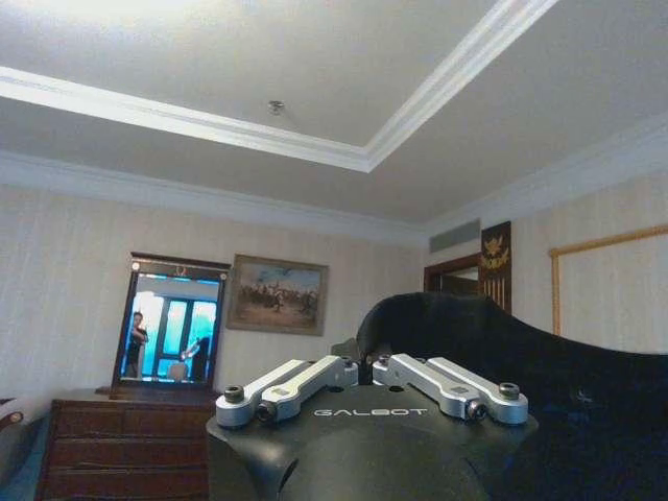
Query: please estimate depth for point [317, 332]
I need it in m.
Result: 3.48 metres or so.
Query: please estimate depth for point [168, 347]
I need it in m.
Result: 3.08 metres or so.
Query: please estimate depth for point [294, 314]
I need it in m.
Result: 3.44 metres or so.
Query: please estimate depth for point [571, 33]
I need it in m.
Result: 1.49 metres or so.
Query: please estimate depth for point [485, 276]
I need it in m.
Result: 2.96 metres or so.
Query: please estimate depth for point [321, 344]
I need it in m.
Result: 3.47 metres or so.
